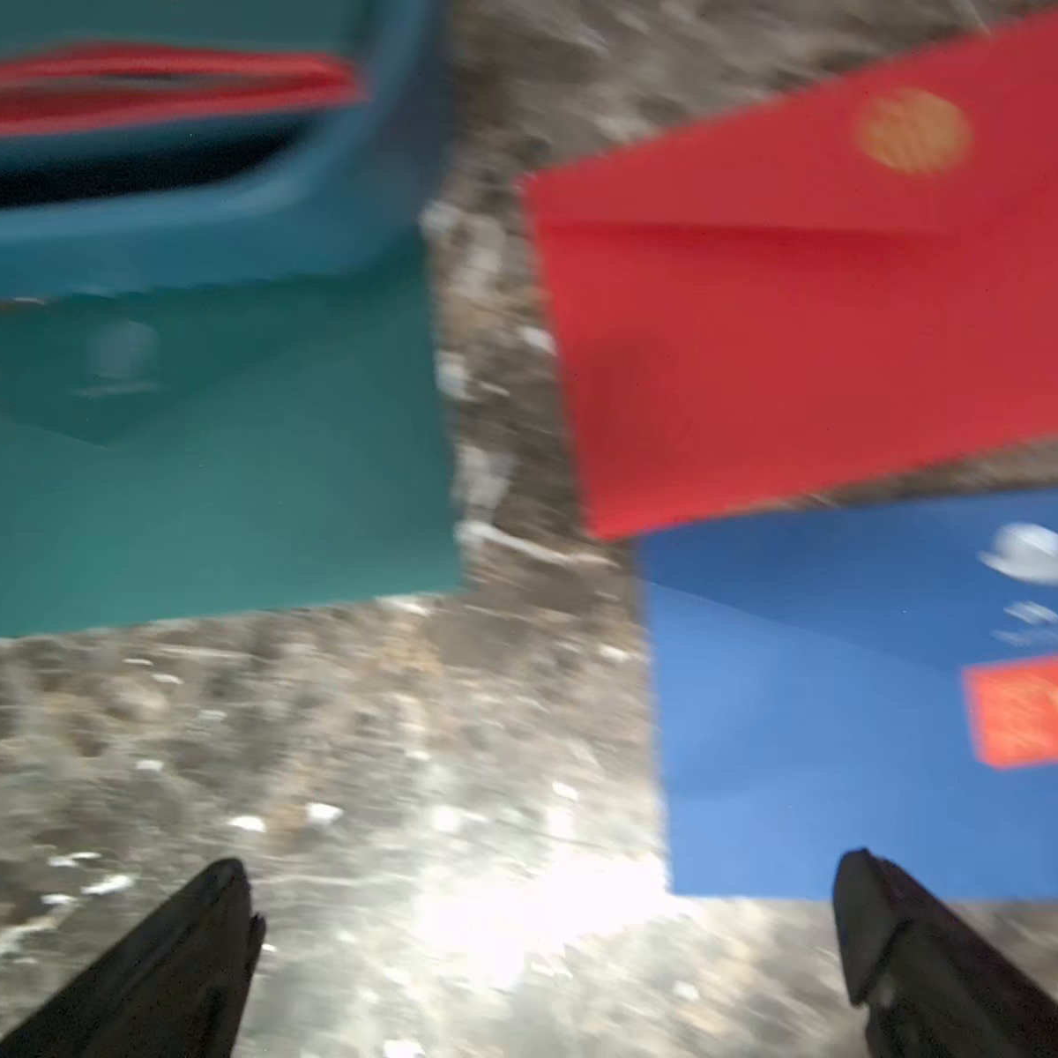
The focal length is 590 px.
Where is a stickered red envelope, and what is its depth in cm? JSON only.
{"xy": [969, 321], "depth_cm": 17.5}
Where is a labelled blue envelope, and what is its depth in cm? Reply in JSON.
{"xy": [849, 732], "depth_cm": 18.1}
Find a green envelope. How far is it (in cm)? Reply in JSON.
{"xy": [162, 496], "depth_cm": 20.8}
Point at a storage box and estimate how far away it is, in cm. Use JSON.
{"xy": [70, 249], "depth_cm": 15.2}
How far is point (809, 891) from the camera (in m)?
0.183
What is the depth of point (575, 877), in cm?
19.4
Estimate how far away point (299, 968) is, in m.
0.206
